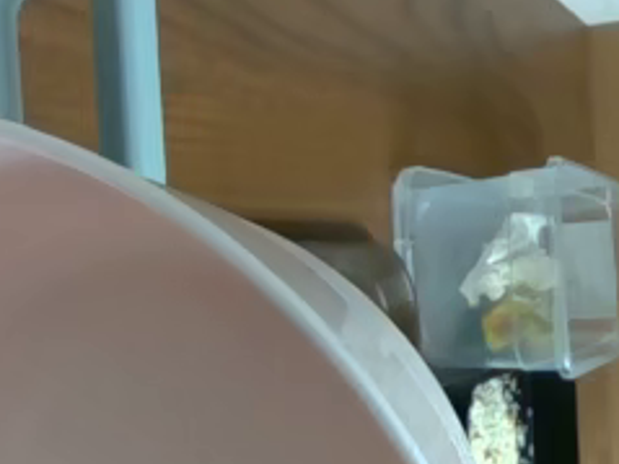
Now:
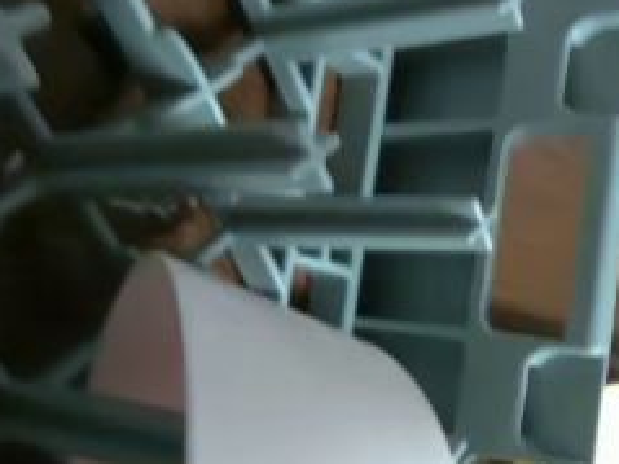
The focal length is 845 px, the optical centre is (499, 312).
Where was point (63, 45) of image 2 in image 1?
out of view
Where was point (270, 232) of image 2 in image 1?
out of view
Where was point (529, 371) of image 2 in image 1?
hidden
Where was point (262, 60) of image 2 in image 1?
out of view
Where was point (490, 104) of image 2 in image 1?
out of view
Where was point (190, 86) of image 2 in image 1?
out of view
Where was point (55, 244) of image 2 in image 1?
out of view
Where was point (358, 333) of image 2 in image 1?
out of view
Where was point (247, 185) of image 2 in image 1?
out of view
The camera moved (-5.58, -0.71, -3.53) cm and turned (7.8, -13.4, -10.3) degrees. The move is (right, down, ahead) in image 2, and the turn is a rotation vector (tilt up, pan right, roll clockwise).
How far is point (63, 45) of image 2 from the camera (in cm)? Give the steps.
In image 1: out of view, so can't triangulate
Depth by eye ≈ 19.3 cm
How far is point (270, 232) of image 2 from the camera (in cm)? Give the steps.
In image 1: out of view, so can't triangulate
Depth by eye ≈ 21.8 cm
